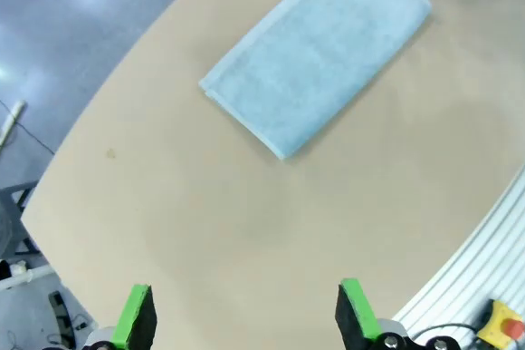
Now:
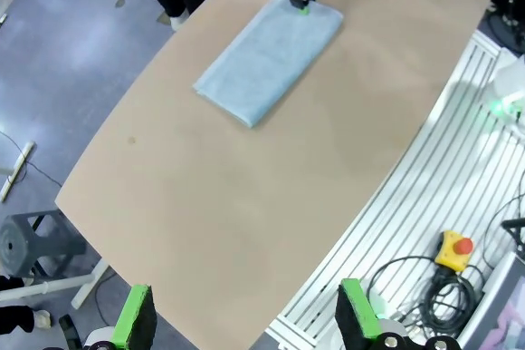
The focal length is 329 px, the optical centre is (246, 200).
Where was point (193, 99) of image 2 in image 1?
[199, 103]
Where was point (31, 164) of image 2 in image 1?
[21, 126]
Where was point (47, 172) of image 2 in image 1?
[38, 137]
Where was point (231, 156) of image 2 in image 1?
[250, 199]
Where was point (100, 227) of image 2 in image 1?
[73, 264]
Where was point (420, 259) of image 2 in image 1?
[459, 328]
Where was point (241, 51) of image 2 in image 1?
[276, 35]
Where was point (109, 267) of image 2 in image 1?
hidden
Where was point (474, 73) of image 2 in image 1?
out of view
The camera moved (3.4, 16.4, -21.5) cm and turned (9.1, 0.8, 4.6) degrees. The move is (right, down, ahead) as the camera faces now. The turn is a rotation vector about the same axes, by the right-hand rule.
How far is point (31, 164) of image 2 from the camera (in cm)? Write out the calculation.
In image 1: (21, 126)
Lens distortion: too large to triangulate
Depth ≈ 186.8 cm
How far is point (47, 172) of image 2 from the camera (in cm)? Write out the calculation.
In image 1: (38, 137)
Lens distortion: too large to triangulate
Depth ≈ 182.9 cm
